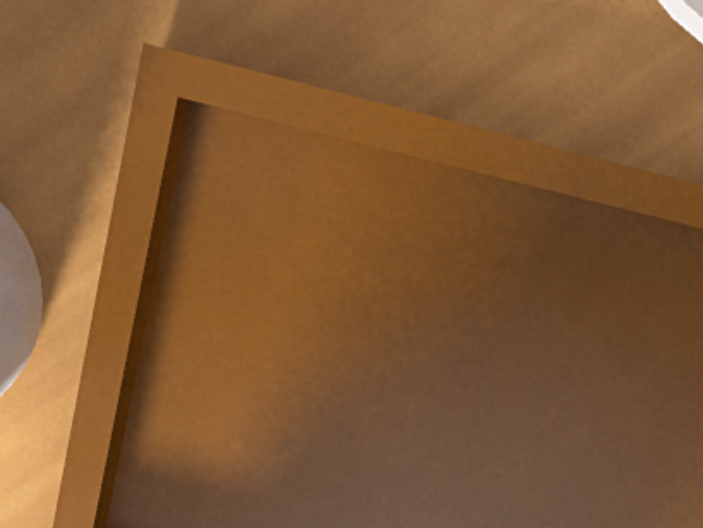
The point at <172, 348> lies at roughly 0.19 m from the camera.
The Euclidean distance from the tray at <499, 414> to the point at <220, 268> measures 0.07 m.
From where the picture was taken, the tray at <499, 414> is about 0.19 m away.
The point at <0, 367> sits 0.17 m from the camera.
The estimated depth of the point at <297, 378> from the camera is 0.19 m.
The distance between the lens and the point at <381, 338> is 0.19 m.
